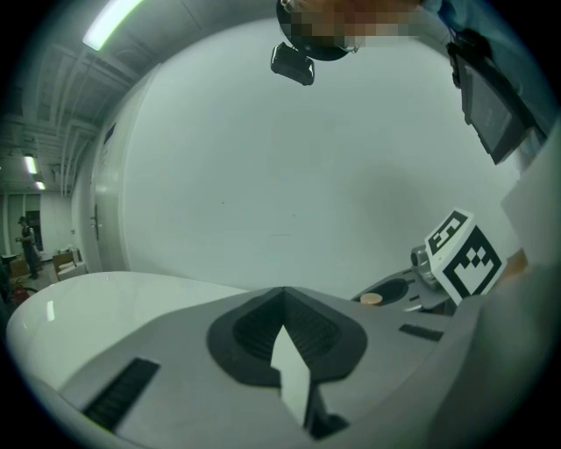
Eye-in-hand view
Which lies at the greater depth: pixel (219, 263) or pixel (186, 184)?

pixel (219, 263)

Distance of pixel (219, 263) relative to pixel (351, 166)? Report lengths in inches.

roughly 15.6 inches

From the camera, how far is pixel (351, 166)? Report lengths in inches.

roughly 10.6 inches

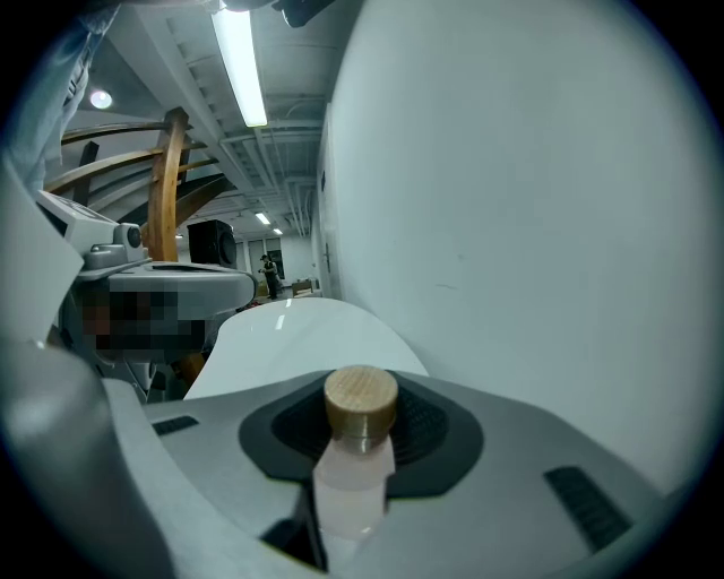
Which lies at the greater depth: pixel (514, 197) or pixel (451, 281)?

pixel (451, 281)

Distance of pixel (514, 197) relative to pixel (274, 252)? Report lengths in inches.

roughly 156.9 inches

From the camera, how far is pixel (492, 209)? Report lengths in inches.

roughly 5.4 inches

